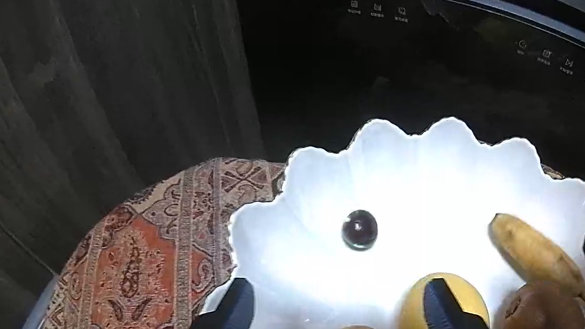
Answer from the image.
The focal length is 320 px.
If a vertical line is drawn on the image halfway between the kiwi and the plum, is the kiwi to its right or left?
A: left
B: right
B
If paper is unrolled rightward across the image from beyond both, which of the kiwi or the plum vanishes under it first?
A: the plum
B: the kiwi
A
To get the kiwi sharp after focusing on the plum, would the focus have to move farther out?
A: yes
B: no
B
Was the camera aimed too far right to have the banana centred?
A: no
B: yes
A
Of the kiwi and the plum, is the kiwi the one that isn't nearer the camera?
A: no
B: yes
A
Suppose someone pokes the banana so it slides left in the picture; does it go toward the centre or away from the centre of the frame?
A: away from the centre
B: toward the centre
B
